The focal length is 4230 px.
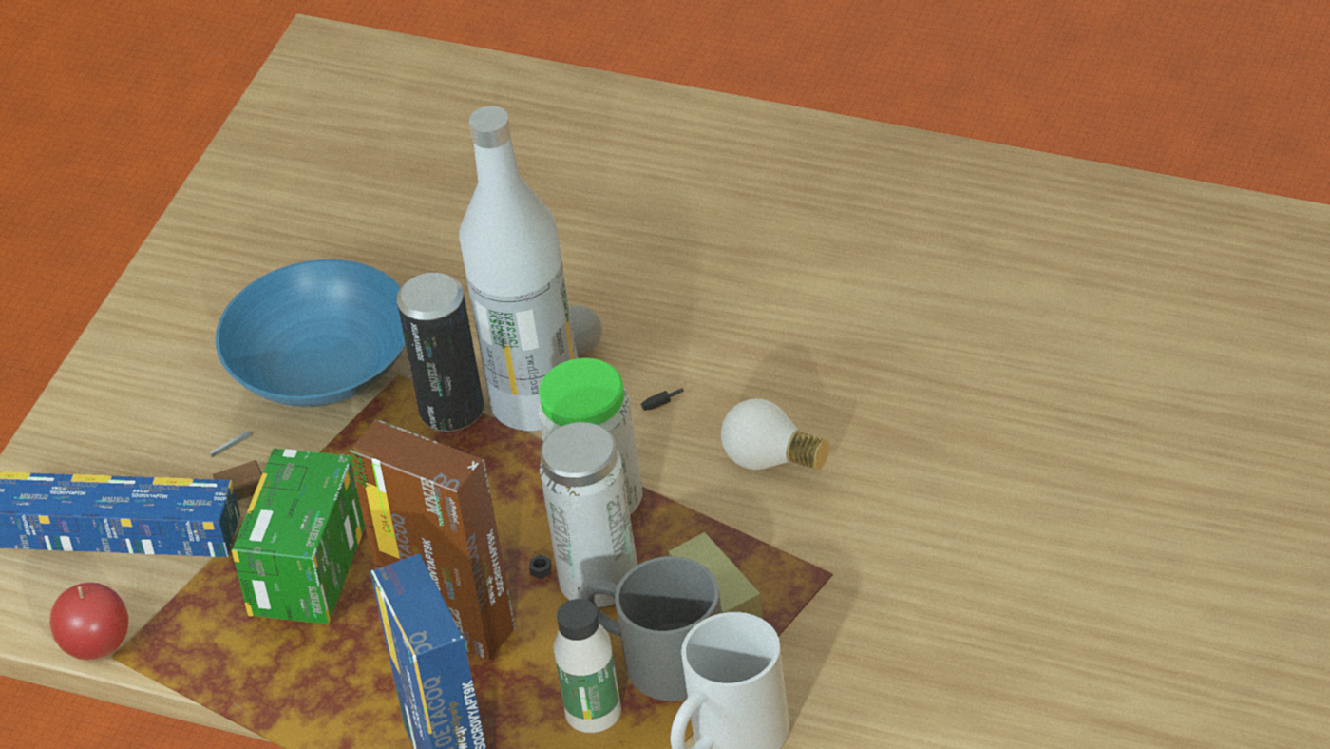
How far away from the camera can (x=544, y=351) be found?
3.345 metres

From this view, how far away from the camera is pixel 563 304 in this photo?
3.338 metres

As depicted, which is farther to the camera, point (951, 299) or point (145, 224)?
point (145, 224)

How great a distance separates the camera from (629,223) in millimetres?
3567

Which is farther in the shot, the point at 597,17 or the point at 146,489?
the point at 597,17

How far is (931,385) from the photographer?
133.69 inches

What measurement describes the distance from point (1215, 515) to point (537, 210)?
57.5 centimetres

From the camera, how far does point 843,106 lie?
16.223ft

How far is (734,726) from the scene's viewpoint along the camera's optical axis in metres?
3.101

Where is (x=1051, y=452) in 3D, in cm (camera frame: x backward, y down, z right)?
(-333.0, 6.2, 30.4)

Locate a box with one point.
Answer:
(117, 514)

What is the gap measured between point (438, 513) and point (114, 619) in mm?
290

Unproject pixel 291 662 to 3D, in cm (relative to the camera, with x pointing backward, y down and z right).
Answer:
(-324.9, 22.2, -28.7)

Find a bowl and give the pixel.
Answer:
(312, 332)

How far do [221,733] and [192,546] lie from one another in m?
1.051

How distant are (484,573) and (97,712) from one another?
1309mm

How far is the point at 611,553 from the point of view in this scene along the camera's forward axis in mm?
3214

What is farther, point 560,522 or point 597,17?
point 597,17

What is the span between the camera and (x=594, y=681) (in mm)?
3131
